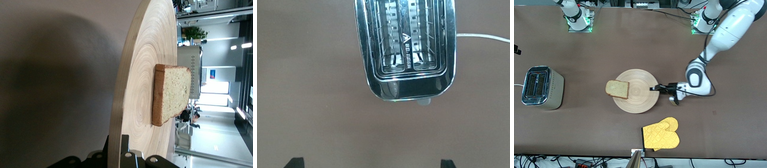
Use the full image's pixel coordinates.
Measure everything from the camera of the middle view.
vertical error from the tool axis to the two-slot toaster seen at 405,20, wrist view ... up 13 centimeters
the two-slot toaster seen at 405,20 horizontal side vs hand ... right
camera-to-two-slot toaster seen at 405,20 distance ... 37 centimeters
